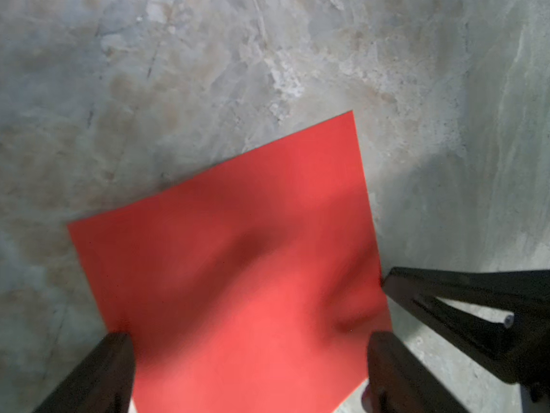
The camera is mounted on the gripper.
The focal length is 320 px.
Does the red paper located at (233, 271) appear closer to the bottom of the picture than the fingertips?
No.
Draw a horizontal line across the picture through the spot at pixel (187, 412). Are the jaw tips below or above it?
In the picture, the jaw tips are above the spot at pixel (187, 412).
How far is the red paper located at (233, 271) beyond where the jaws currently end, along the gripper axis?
0.026 m more.
